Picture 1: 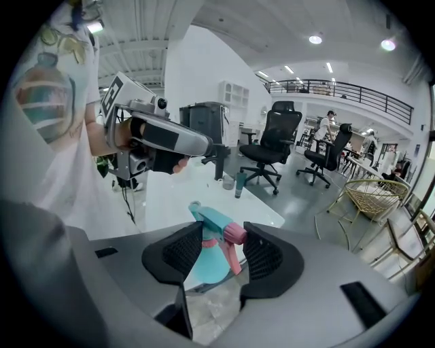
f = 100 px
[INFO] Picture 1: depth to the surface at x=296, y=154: 273 cm
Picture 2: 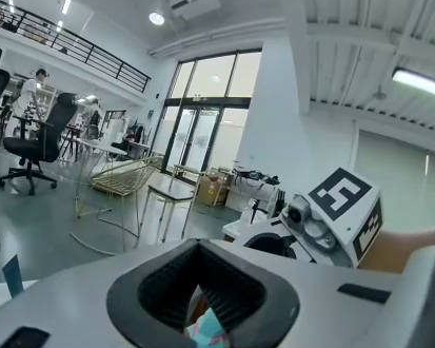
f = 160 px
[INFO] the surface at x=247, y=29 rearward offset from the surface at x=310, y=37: 208 cm
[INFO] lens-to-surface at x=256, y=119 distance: 337 cm
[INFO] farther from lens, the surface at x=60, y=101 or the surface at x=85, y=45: The surface at x=85, y=45
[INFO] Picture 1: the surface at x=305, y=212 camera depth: 87 cm
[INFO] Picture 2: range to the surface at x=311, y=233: 16 cm
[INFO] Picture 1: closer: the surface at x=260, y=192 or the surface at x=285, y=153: The surface at x=285, y=153
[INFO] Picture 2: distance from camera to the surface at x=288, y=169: 302 cm
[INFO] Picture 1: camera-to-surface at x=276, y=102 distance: 108 cm
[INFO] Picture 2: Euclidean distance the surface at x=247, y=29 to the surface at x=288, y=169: 371 cm
